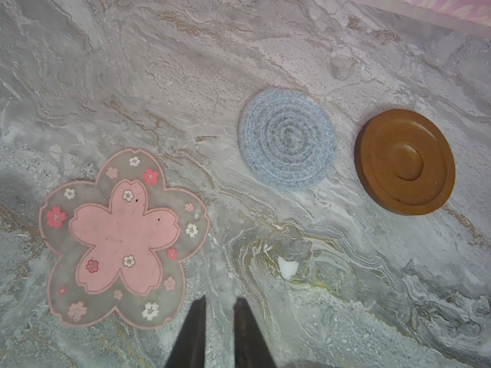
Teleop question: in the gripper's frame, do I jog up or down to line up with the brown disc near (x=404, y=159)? Shift down.
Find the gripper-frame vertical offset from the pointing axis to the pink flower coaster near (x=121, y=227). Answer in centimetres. Move the gripper 7.0 cm down.
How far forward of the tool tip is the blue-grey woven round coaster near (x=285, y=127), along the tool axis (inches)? Still 7.8 in.
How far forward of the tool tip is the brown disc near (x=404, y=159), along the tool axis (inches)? Still 7.5 in.
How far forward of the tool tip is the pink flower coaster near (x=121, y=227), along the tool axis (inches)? Still 5.2 in.
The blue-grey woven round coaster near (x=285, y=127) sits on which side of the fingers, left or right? Right, no doubt.
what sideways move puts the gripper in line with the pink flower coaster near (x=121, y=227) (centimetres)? Best guess: 9.2 cm to the left.
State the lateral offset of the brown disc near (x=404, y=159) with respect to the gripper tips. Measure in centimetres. 20.5 cm to the right.
